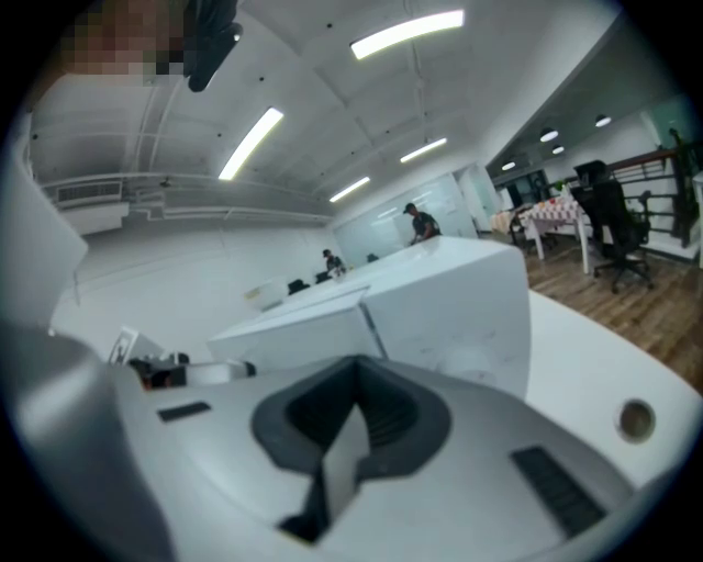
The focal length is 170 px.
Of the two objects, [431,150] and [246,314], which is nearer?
[246,314]

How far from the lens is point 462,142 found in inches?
143.23

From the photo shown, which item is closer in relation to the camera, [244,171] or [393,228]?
[244,171]

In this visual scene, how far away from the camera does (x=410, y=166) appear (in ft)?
14.822

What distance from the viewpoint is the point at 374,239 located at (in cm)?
556.5

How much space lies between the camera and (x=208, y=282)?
2.340 metres

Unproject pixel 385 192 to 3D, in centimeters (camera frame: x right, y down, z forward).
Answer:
(96.3, -277.3, 504.7)

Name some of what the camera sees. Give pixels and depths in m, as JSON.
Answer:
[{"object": "microwave", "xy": [439, 307], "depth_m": 0.092}]

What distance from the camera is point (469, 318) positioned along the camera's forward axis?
0.281ft

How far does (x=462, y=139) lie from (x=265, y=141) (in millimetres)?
5353

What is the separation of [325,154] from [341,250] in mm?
3312

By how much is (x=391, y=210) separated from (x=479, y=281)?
5590 millimetres

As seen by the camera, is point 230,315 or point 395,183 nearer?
point 230,315

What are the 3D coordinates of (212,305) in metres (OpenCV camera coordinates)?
(-2.451, 0.494, 2.296)

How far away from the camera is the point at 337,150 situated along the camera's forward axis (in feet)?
12.268

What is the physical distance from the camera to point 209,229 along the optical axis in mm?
2563

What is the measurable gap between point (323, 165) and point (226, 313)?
439.2 cm

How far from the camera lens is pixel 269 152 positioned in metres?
2.785
